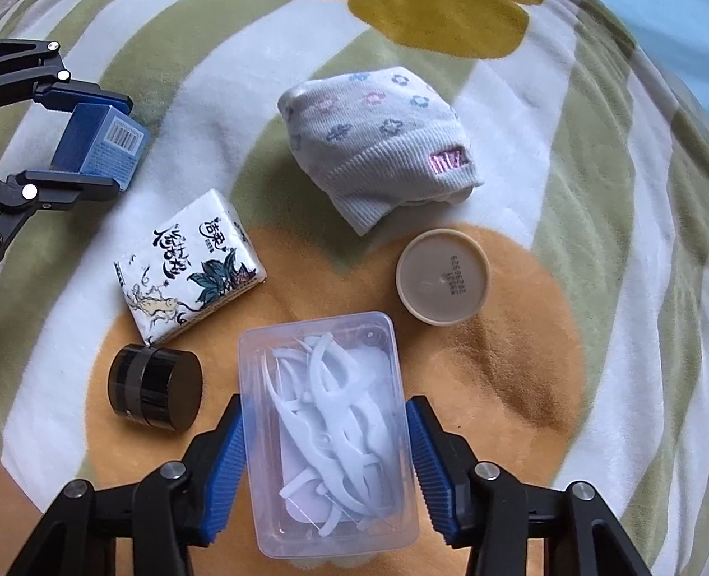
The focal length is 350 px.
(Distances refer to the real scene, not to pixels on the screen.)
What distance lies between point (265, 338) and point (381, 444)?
53mm

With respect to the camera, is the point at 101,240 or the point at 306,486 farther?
the point at 101,240

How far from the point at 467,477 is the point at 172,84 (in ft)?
0.813

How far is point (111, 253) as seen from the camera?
157 millimetres

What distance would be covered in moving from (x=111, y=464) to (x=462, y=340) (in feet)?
0.639

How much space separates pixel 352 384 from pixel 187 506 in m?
0.064

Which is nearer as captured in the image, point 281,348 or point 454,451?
point 454,451

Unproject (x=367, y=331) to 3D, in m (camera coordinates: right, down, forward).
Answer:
(0.004, 0.015, 0.117)

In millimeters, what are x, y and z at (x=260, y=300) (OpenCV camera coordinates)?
(-44, 6, 156)

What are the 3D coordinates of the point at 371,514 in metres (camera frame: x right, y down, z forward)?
(0.007, 0.071, 0.091)

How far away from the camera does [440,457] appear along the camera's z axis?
0.252 feet

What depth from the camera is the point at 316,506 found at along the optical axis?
9.2cm

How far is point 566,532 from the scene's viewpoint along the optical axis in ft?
0.165

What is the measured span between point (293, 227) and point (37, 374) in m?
0.178

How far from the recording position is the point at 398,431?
10.1 centimetres

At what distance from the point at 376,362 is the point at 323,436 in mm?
30

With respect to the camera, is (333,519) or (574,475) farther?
(574,475)

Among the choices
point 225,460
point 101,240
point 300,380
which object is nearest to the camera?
point 225,460

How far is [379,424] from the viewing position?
0.102 meters

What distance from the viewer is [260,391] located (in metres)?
0.105

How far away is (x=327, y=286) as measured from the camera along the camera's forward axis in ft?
0.524

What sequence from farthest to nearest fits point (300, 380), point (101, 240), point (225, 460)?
point (101, 240) → point (300, 380) → point (225, 460)

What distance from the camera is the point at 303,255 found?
163mm
